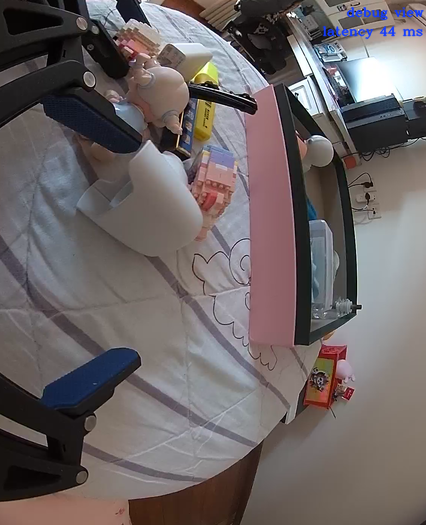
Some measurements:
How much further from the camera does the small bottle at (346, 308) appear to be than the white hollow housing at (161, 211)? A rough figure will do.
19 cm behind.
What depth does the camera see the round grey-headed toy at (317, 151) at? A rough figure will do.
Looks like 25 cm.
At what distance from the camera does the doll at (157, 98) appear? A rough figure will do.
It's roughly 10 cm from the lens.
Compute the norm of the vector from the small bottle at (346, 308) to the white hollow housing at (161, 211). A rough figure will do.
About 30 cm.
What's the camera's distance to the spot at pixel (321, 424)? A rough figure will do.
Its depth is about 112 cm.
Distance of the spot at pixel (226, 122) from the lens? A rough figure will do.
The spot at pixel (226, 122) sits about 21 cm away.
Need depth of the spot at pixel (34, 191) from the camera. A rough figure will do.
That's 9 cm.
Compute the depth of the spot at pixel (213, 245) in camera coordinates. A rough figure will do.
I'd estimate 18 cm.
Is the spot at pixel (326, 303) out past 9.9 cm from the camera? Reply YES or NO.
YES
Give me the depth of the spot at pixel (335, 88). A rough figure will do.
109 cm, roughly.
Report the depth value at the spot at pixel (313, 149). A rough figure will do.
The spot at pixel (313, 149) sits about 25 cm away.
